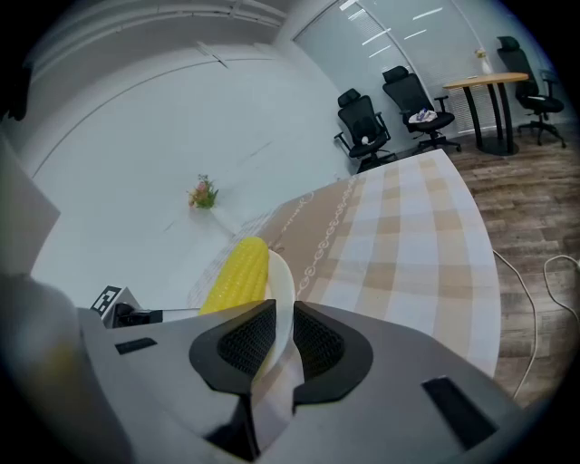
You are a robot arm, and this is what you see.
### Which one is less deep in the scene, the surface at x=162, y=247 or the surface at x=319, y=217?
the surface at x=319, y=217

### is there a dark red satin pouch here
nope

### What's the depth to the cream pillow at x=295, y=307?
not found

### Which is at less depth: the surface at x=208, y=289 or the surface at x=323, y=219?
the surface at x=323, y=219

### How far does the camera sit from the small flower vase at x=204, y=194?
around 60.9 centimeters

